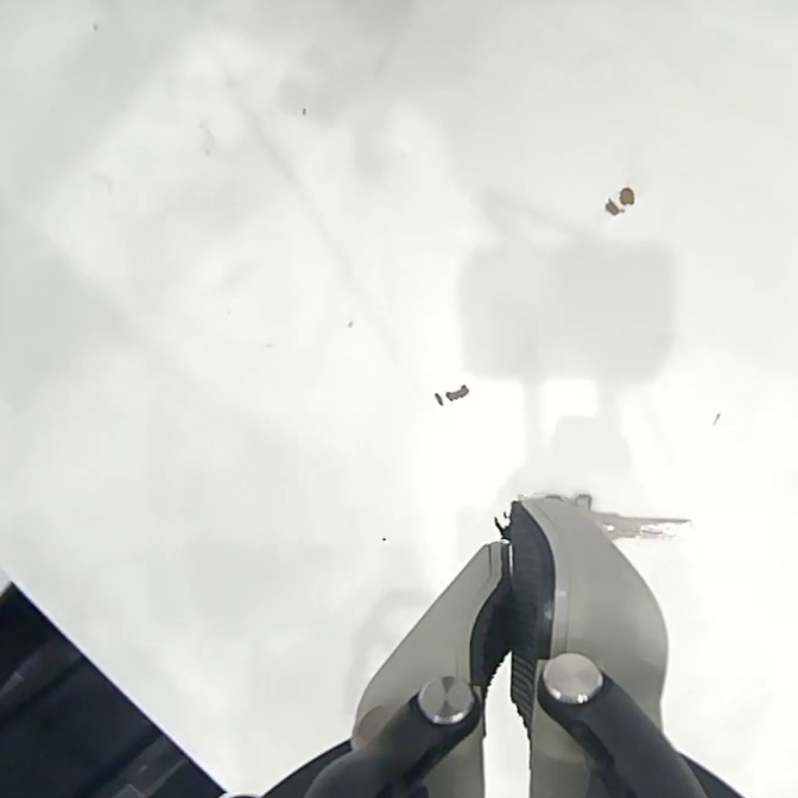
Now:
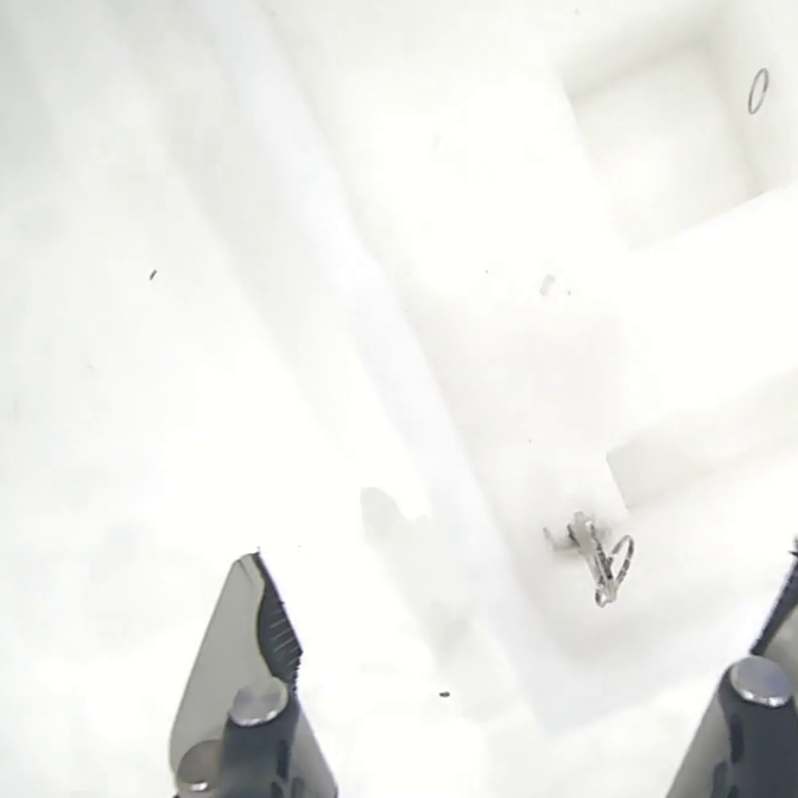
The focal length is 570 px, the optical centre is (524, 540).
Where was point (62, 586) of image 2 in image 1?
out of view
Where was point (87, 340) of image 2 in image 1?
out of view
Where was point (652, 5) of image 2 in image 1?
out of view
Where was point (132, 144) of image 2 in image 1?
out of view
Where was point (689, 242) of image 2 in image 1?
out of view
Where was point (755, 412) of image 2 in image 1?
out of view
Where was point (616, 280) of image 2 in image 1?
out of view
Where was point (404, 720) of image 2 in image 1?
out of view
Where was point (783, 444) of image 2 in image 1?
out of view
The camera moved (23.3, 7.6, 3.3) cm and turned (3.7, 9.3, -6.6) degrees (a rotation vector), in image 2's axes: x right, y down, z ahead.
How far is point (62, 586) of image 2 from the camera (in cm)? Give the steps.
In image 1: out of view, so can't triangulate
Depth by eye ≈ 20.2 cm
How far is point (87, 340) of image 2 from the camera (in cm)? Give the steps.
In image 1: out of view, so can't triangulate
Depth by eye ≈ 18.1 cm
